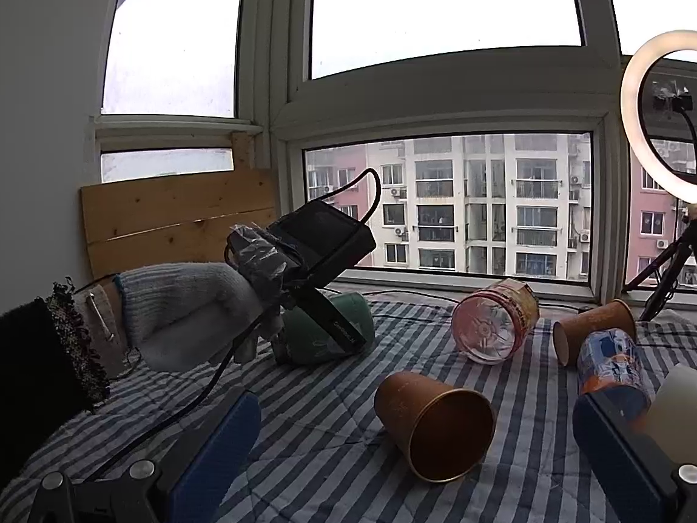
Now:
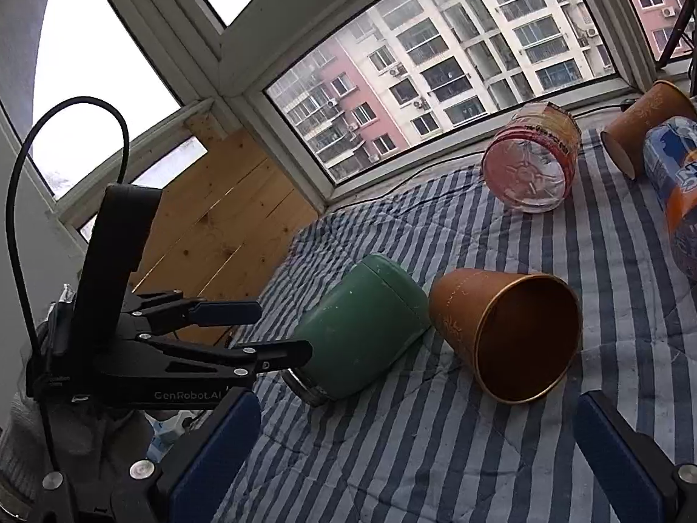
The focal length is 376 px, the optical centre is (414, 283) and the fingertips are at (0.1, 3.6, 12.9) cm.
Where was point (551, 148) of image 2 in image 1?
[513, 319]
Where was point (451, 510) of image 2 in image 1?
out of view
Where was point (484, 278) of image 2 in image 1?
[433, 383]
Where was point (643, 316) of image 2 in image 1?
[537, 456]
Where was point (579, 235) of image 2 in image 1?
[507, 389]
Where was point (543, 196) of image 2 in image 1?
[489, 353]
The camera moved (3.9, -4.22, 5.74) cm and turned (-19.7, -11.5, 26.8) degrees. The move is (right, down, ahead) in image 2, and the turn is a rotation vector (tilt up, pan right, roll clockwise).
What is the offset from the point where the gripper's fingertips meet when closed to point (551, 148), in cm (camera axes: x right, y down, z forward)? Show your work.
Same point in image 1: (513, 319)
Lens distortion: too large to triangulate
Estimated depth: about 28.7 cm
Right of the camera: about 11.5 cm
Down from the camera: about -11.3 cm
From the fingertips = (right, down, depth) - fingertips = (11.5, -11.3, 28.7) - (0.1, 3.6, 12.9) = (11.4, -14.9, 15.8) cm
Between the fingers? no
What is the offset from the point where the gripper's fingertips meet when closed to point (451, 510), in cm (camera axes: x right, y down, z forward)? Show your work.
Same point in image 1: out of view, so can't triangulate
Estimated depth: about 17.9 cm
Right of the camera: about 2.0 cm
Down from the camera: about 12.5 cm
From the fingertips = (right, down, depth) - fingertips = (2.0, 12.5, 17.9) - (0.1, 3.6, 12.9) = (1.9, 8.9, 5.0) cm
Between the fingers? no
